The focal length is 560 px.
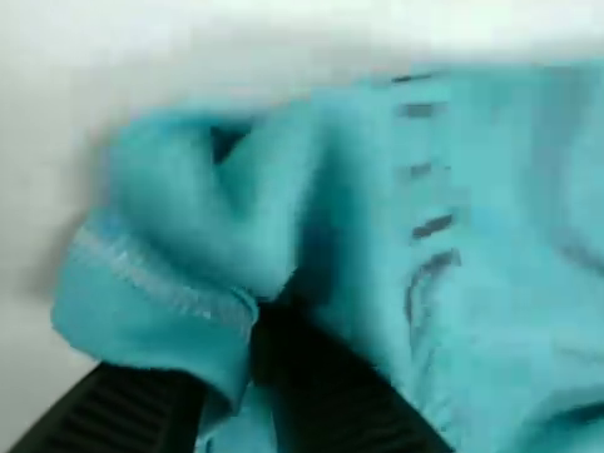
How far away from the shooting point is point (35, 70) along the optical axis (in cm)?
11.2

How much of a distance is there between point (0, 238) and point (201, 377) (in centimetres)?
5.8

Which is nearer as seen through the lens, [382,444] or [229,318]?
[382,444]

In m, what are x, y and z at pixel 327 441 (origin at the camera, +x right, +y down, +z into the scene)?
(0.004, 0.033, 0.088)

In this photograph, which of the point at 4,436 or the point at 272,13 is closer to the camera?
the point at 272,13

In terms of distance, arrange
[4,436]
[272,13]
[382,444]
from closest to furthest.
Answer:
[382,444]
[272,13]
[4,436]

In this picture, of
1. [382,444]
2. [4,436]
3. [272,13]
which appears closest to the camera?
[382,444]

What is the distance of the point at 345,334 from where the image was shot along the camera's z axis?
12.7 centimetres

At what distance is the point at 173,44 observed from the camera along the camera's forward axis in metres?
0.116

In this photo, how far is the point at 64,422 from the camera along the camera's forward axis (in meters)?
0.087

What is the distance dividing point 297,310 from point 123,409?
0.048 meters

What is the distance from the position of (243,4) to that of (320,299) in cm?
6.6

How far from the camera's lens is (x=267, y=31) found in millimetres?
119

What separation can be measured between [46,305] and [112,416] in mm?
51

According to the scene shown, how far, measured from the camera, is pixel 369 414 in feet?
0.307

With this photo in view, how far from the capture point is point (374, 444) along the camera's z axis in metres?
0.088

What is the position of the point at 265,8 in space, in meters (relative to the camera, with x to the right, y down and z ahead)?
(-0.008, -0.045, 0.117)

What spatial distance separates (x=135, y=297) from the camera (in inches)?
4.32

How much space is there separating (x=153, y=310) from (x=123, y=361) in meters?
0.011

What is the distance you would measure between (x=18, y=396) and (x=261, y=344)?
0.066 meters

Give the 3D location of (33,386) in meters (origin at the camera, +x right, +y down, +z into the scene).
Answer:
(-0.066, 0.039, 0.136)

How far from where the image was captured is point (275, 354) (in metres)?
0.114
